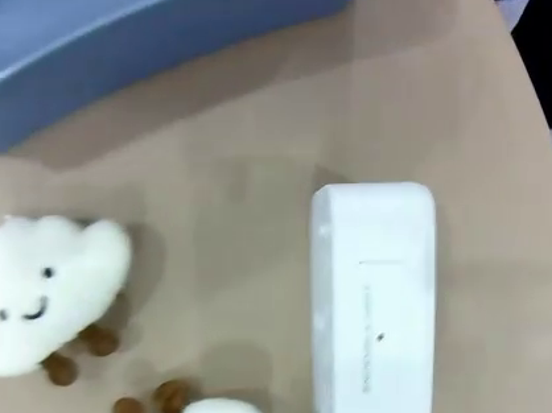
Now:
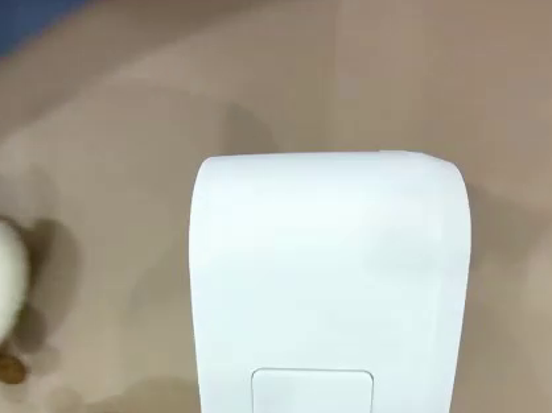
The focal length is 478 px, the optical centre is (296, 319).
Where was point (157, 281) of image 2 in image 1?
[226, 268]
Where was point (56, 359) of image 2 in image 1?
[138, 334]
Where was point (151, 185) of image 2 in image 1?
[222, 197]
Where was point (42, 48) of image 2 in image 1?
[130, 89]
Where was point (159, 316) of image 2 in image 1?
[226, 294]
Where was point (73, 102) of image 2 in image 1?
[158, 133]
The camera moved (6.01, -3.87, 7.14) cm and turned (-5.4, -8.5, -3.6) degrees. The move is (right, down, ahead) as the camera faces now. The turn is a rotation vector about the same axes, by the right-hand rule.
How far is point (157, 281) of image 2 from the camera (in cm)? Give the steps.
In image 1: (226, 268)
Lens distortion: small
With the camera's turn undone = (226, 268) rotated by (5.4, 8.5, 3.6) degrees = (302, 220)
Disparity in x = 302 - 157 = 145 px
Pixels from centre = 302 - 296 = 6 px
Depth = (focal length * move right - pixels from centre * move ahead) / disparity = (478 * 6.01 - 6 * 7.14) / 145 = (2872.78 - 42.84) / 145 = 2829.94 / 145 = 19.5 cm
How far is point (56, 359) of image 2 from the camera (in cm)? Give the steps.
In image 1: (138, 334)
Lens distortion: too large to triangulate
Depth: about 20.2 cm
